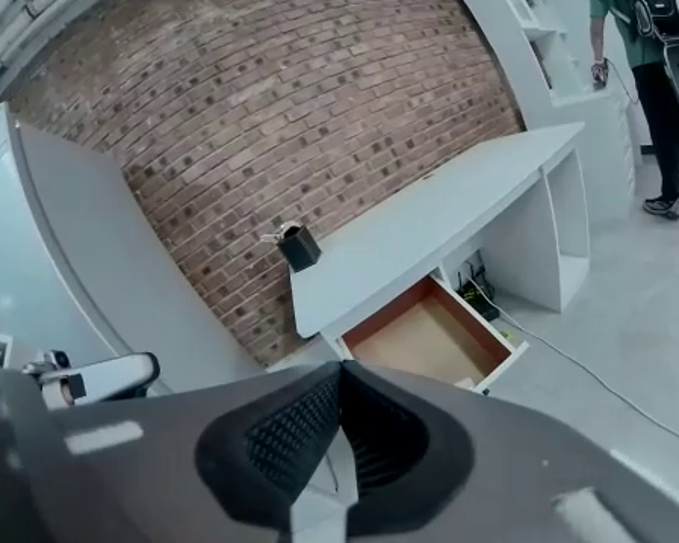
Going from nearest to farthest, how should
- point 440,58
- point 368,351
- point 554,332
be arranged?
point 368,351 → point 554,332 → point 440,58

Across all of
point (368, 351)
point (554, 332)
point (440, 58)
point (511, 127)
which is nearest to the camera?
point (368, 351)

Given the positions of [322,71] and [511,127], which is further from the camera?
[511,127]

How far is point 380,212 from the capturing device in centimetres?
88.4

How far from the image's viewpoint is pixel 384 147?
956 millimetres

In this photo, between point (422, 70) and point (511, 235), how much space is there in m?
0.949

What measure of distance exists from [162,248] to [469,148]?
1.557 m

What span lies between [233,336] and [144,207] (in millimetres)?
655

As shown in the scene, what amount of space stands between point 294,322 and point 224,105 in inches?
39.28

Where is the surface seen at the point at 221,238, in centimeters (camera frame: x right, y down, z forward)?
(-48.6, -13.1, 87.8)

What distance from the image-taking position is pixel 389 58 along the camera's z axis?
83.4 cm

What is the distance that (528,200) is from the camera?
0.663 meters

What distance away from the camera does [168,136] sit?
2.324 feet

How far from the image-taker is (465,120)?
102.3 cm

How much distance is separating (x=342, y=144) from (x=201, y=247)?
2.432 ft

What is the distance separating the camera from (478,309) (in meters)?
1.078

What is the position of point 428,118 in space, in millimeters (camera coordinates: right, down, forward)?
(456, -773, 970)

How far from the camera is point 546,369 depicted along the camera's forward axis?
2.208 feet

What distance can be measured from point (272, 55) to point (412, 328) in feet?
3.897

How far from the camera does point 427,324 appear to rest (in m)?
0.600

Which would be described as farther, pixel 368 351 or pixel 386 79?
pixel 386 79

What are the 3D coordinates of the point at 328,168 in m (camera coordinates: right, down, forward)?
(-0.047, -0.439, 0.919)
